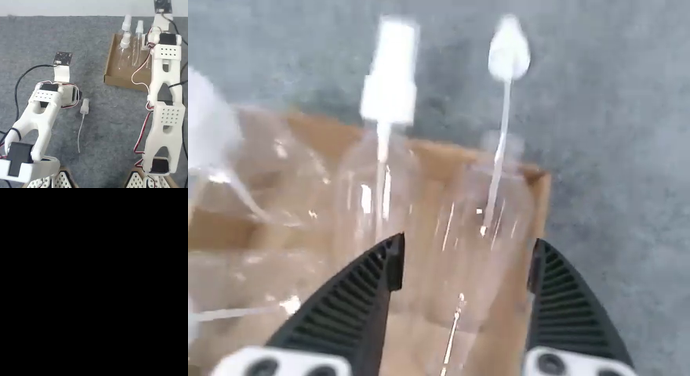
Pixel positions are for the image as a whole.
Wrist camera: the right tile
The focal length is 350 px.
depth reading for the surface at (278, 354) ... 7 cm
camera-to-surface at (394, 258) distance ... 12 cm
depth at the surface at (293, 23) ... 25 cm
the surface at (251, 337)-the surface at (549, 251) closer to camera ... the surface at (549, 251)
